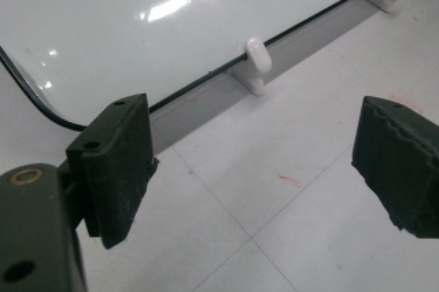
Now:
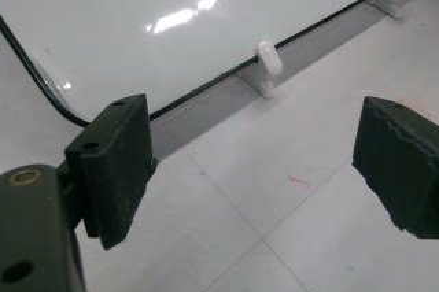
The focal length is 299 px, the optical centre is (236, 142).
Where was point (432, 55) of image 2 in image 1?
[425, 50]
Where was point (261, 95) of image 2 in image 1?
[251, 92]
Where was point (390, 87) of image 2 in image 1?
[381, 82]
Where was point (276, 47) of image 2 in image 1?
[265, 44]
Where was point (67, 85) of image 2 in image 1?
[48, 85]
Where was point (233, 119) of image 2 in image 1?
[223, 117]
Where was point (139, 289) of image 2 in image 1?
[126, 290]
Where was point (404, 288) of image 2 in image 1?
[392, 285]
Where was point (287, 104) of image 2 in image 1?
[277, 101]
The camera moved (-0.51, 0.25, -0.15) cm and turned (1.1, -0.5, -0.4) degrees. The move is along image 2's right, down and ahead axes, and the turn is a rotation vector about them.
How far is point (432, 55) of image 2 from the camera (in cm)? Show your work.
Match in image 1: (425, 50)
Lens distortion: small
Without the rotation = (425, 50) rotated by (-1.1, 0.5, 0.4) degrees = (428, 57)
Parallax in x = 428 - 432 = -4 px, too small to triangulate
Depth by eye: about 25.8 cm
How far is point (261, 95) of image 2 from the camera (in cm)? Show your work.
Match in image 1: (251, 92)
Lens distortion: small
Without the rotation = (251, 92) rotated by (-1.1, 0.5, 0.4) degrees = (254, 98)
Parallax in x = 254 - 261 = -7 px, too small to triangulate
Depth by eye: about 21.0 cm
